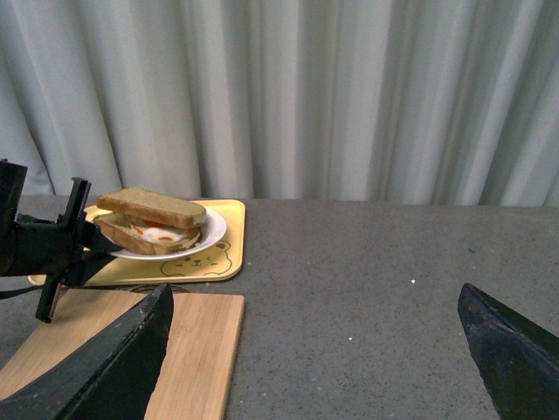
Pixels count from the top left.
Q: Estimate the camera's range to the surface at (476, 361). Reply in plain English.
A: In this image, the depth of the surface at (476, 361) is roughly 92mm.
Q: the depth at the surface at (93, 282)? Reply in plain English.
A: The distance from the camera to the surface at (93, 282) is 479mm.
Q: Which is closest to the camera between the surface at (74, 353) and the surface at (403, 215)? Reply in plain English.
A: In the depth comparison of the surface at (74, 353) and the surface at (403, 215), the closer one is the surface at (74, 353).
